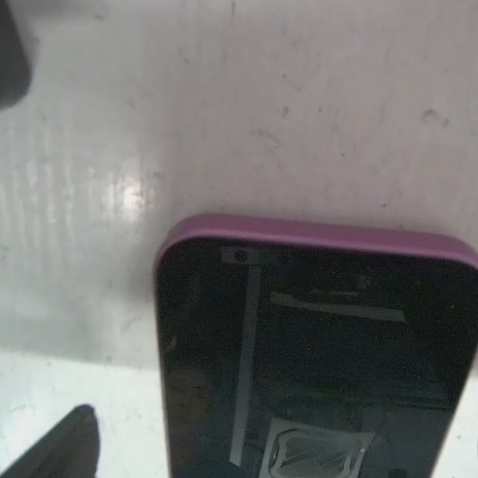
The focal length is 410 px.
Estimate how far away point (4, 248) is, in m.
0.092
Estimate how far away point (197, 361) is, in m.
0.099
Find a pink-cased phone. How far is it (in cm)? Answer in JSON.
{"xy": [319, 384], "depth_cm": 10.2}
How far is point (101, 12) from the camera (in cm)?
7.2
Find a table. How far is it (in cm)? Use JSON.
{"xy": [351, 0], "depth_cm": 7.1}
